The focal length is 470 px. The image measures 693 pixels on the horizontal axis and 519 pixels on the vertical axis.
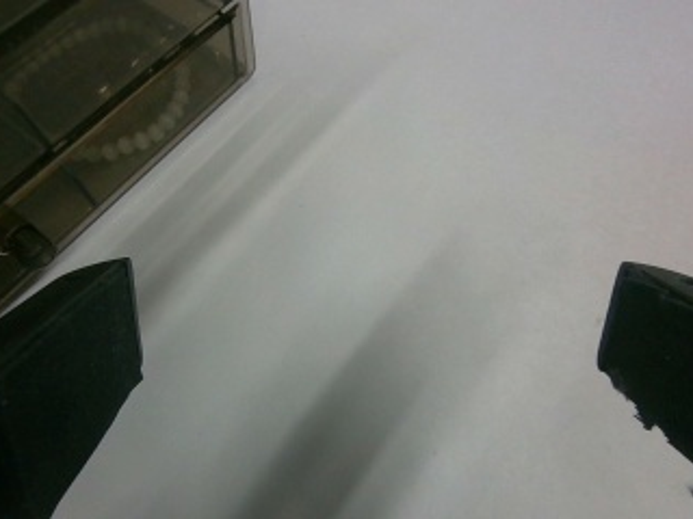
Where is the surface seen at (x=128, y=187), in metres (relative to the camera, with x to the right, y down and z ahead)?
(-0.078, -0.026, 0.164)

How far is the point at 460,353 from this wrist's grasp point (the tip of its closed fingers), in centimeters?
6.0

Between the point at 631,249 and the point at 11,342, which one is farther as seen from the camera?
the point at 631,249

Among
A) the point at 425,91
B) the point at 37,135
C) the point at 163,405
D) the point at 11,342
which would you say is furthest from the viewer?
the point at 425,91

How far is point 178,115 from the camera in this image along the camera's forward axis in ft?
0.54

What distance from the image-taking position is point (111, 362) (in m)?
0.08

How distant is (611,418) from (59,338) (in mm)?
162

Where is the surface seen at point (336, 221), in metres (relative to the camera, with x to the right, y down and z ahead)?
(-0.004, -0.014, 0.170)

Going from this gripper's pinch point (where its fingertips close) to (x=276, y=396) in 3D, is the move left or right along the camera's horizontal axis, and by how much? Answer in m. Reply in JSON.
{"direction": "left", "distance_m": 0.026}

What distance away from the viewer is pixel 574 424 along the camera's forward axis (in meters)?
0.15

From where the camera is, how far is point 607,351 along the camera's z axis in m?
0.08

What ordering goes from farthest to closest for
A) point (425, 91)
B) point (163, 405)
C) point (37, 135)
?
1. point (425, 91)
2. point (163, 405)
3. point (37, 135)

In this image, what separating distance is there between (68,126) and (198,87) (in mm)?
51

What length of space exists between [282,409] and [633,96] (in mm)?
199

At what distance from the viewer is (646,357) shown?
7.5 centimetres

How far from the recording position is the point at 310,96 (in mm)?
189

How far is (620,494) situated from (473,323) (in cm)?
6.7

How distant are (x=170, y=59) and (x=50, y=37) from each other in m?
0.04

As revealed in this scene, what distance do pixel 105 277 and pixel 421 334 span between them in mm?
106

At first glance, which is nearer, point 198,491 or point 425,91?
point 198,491

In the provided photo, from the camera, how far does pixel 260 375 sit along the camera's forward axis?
14.7 centimetres

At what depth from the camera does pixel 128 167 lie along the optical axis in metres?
0.16

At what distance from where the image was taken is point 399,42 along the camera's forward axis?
8.10 inches

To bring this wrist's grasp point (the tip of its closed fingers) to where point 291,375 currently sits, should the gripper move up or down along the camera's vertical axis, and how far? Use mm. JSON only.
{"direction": "down", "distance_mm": 29}

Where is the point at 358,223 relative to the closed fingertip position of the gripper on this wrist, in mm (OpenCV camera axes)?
(0, -20, 57)

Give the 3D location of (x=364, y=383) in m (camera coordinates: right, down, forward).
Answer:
(0.006, 0.040, 0.150)

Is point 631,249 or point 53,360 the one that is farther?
point 631,249
